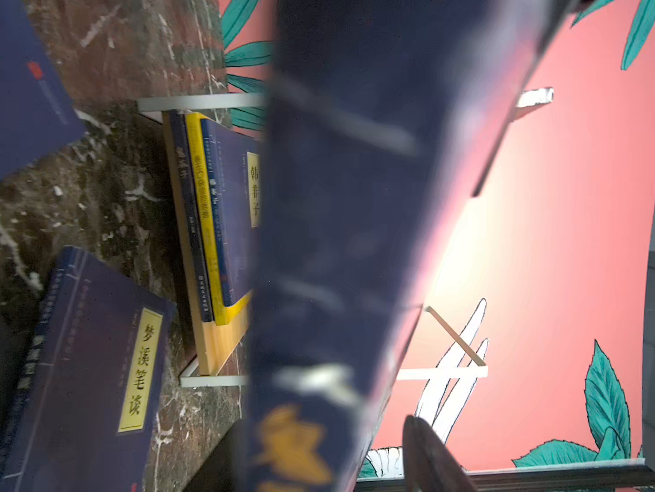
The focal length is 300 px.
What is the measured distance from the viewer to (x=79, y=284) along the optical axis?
189 millimetres

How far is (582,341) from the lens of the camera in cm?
71.0

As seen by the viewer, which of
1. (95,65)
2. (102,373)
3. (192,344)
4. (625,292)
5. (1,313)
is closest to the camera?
(1,313)

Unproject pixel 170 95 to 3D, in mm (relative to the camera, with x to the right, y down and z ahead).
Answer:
(-194, -173, 376)

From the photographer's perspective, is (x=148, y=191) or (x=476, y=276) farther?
(x=476, y=276)

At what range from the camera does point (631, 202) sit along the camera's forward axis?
0.671m

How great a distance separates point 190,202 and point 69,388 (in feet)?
0.590

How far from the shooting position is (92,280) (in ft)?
0.660

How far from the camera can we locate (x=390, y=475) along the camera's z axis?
2.405 ft

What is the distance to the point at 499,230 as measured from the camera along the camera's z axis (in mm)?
679

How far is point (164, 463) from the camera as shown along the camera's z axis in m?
0.300

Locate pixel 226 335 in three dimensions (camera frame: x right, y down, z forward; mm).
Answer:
(-135, 113, 395)

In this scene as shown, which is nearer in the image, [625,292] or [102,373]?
[102,373]

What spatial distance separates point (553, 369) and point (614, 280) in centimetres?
24.0

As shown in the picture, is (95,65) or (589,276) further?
(589,276)

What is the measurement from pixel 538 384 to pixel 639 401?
0.843ft

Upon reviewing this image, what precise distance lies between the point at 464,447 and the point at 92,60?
94.6 cm

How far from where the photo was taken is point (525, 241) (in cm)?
68.2

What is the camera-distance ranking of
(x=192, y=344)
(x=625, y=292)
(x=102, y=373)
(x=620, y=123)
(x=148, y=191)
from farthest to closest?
1. (x=625, y=292)
2. (x=620, y=123)
3. (x=192, y=344)
4. (x=148, y=191)
5. (x=102, y=373)

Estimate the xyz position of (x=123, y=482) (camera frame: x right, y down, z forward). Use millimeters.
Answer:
(-156, 170, 221)

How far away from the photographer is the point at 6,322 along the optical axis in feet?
0.545

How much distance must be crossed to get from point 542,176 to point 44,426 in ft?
2.759

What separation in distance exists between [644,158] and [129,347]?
38.66 inches
